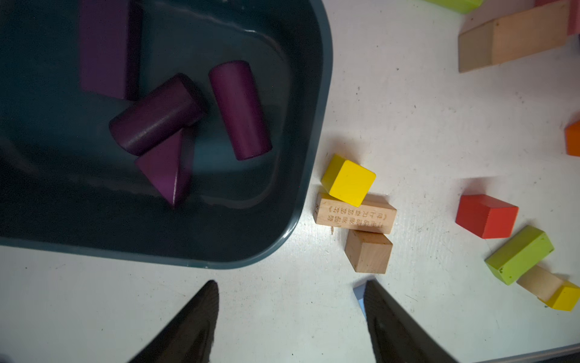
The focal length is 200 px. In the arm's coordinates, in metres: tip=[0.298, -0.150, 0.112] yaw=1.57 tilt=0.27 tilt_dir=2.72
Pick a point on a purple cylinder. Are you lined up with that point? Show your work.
Purple cylinder: at (230, 76)
Where the gripper would land: (285, 249)
Offset right in the image: about -0.032 m
Offset up in the image: about 0.102 m
Image right, in the arm's axes = (cos(yaw), sin(yaw)) = (cos(1.57), sin(1.57)) = (0.001, 1.000)
Image up, in the arm's axes = (-sin(yaw), cos(yaw)) = (-1.000, 0.001)
Move = offset right * image right + offset up * image up = -0.032 * (0.001, 1.000) + 0.102 * (-1.000, 0.001) = (-0.102, -0.032) m
New position = tip + move = (0.298, -0.150) + (-0.102, -0.032) = (0.196, -0.182) m
Distance to move = sqrt((-0.102)^2 + (-0.032)^2) = 0.107 m
Lined up (within 0.02 m)? 0.107 >= 0.02, so no
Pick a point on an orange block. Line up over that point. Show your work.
Orange block: at (486, 216)
Where the gripper would land: (285, 249)
Offset right in the image: about 0.187 m
Offset up in the image: about -0.005 m, after correcting for the viewing angle (in raw pixels, the point is above the landing spot)
Image right, in the arm's axes = (cos(yaw), sin(yaw)) = (cos(1.57), sin(1.57)) = (0.001, 1.000)
Image up, in the arm's axes = (-sin(yaw), cos(yaw)) = (-1.000, 0.001)
Move = offset right * image right + offset up * image up = 0.187 * (0.001, 1.000) + (-0.005) * (-1.000, 0.001) = (0.005, 0.187) m
New position = tip + move = (0.298, -0.150) + (0.005, 0.187) = (0.303, 0.037) m
Distance to move = sqrt(0.005^2 + 0.187^2) = 0.187 m
Lined up before moving (within 0.02 m)? 0.187 >= 0.02, so no
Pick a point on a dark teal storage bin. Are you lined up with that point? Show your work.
Dark teal storage bin: at (79, 203)
Where the gripper would land: (285, 249)
Offset right in the image: about -0.148 m
Offset up in the image: about 0.021 m
Image right, in the arm's axes = (cos(yaw), sin(yaw)) = (cos(1.57), sin(1.57)) = (0.001, 1.000)
Image up, in the arm's axes = (-sin(yaw), cos(yaw)) = (-1.000, 0.001)
Move = offset right * image right + offset up * image up = -0.148 * (0.001, 1.000) + 0.021 * (-1.000, 0.001) = (-0.021, -0.148) m
New position = tip + move = (0.298, -0.150) + (-0.021, -0.148) = (0.277, -0.298) m
Distance to move = sqrt((-0.021)^2 + (-0.148)^2) = 0.149 m
Lined up (within 0.02 m)? 0.149 >= 0.02, so no
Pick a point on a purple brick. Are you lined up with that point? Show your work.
Purple brick: at (109, 19)
Where the gripper would land: (285, 249)
Offset right in the image: about -0.108 m
Offset up in the image: about 0.135 m
Image right, in the arm's axes = (cos(yaw), sin(yaw)) = (cos(1.57), sin(1.57)) = (0.001, 1.000)
Image up, in the arm's axes = (-sin(yaw), cos(yaw)) = (-1.000, 0.001)
Move = offset right * image right + offset up * image up = -0.108 * (0.001, 1.000) + 0.135 * (-1.000, 0.001) = (-0.135, -0.108) m
New position = tip + move = (0.298, -0.150) + (-0.135, -0.108) = (0.163, -0.258) m
Distance to move = sqrt((-0.135)^2 + (-0.108)^2) = 0.173 m
Lined up (within 0.02 m)? 0.173 >= 0.02, so no
